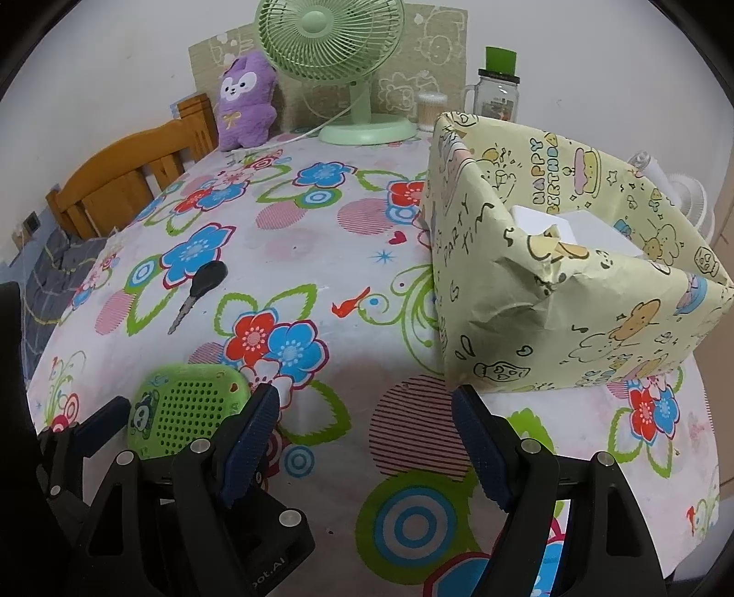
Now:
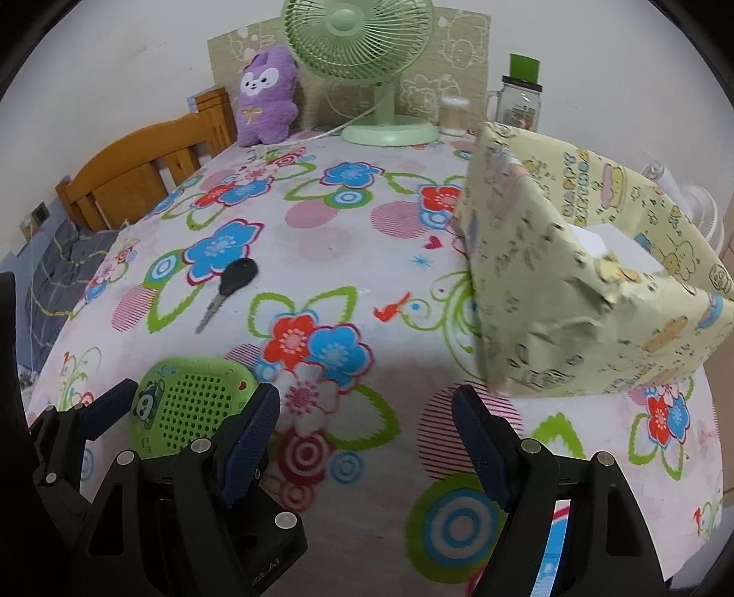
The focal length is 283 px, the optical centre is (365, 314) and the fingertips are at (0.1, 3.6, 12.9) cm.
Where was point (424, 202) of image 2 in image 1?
[392, 198]
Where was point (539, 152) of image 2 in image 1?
[502, 139]
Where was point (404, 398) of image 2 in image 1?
[357, 393]
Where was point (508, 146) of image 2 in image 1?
[464, 134]
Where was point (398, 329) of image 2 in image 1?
[355, 325]
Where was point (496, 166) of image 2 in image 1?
[444, 154]
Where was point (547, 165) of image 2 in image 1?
[512, 152]
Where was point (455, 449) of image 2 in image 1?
[408, 445]
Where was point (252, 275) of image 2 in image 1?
[221, 276]
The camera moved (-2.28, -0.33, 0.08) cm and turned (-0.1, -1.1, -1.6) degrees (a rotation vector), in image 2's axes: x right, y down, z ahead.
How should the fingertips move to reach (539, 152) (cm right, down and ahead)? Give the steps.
In image 1: (502, 139)
Lens distortion: too large to triangulate
Estimated depth ≈ 15.0 cm
Right of the camera ≈ 12.6 cm
Down from the camera ≈ -11.7 cm
Offset = (right, down, depth) − fingertips = (12.6, -11.7, 15.0) − (0.1, 3.6, 12.9) = (12.5, -15.3, 2.1) cm
Would the fingertips close on that exact spot? no
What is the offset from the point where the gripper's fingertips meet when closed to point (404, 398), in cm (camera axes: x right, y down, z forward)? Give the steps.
In image 1: (357, 393)
Lens distortion: small
Corrected for the turn = (357, 393) rotated by (0.1, 1.1, 1.6) degrees = (360, 392)
Shift in x = 360 − 404 = -44 px
Pixels from centre = 360 − 365 = -5 px
Depth = (focal length × move right − pixels from centre × move ahead) ÷ shift = (283 × (-2.28) − (-5) × 0.08) ÷ (-44) = (-645.24 − (-0.4)) ÷ (-44) = -644.84 ÷ (-44) = 14.7 cm
Right of the camera ≈ 2.1 cm
Down from the camera ≈ 4.5 cm
Offset = (right, down, depth) − fingertips = (2.1, 4.5, 14.7) − (0.1, 3.6, 12.9) = (2.0, 0.9, 1.8) cm
Would the fingertips close on that exact spot? maybe
